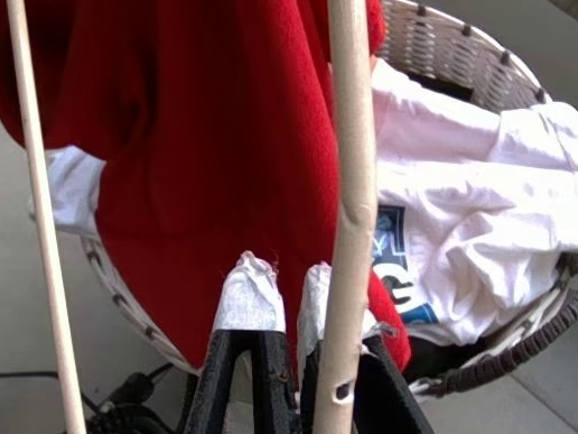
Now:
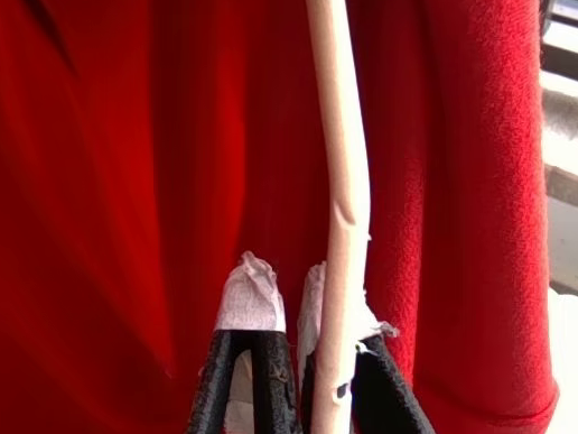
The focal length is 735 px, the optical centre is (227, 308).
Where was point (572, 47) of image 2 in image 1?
out of view
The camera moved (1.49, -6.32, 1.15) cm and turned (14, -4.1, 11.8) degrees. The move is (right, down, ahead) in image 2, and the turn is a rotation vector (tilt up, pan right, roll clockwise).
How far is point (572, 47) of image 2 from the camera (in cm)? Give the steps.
Match in image 1: out of view, so can't triangulate
Depth by eye ≈ 66.3 cm
